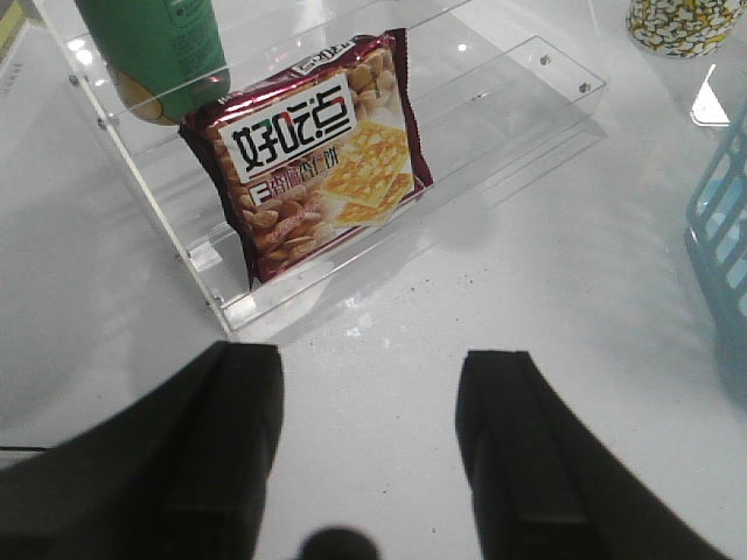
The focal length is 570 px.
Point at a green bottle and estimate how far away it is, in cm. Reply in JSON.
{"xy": [159, 46], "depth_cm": 29.4}
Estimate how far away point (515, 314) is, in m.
0.38
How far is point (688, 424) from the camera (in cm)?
33.7
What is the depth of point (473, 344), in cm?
36.5
